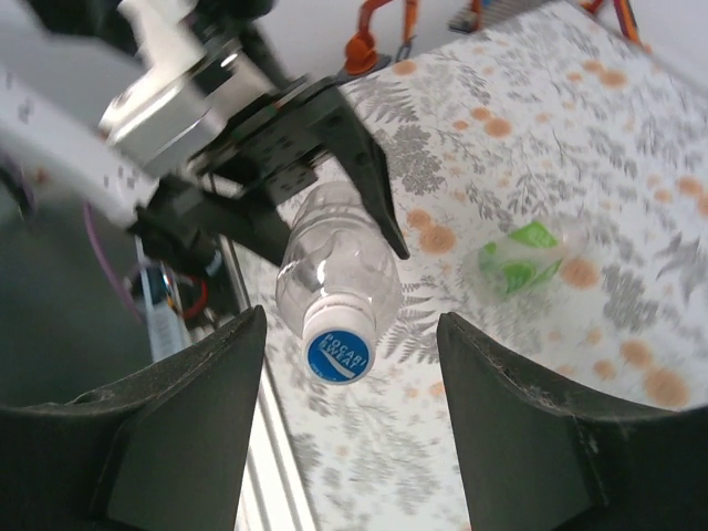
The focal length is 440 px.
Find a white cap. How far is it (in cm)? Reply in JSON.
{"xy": [340, 326], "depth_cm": 16.9}
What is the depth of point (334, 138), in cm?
22.6
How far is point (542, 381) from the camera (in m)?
0.086
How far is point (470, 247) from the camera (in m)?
0.554
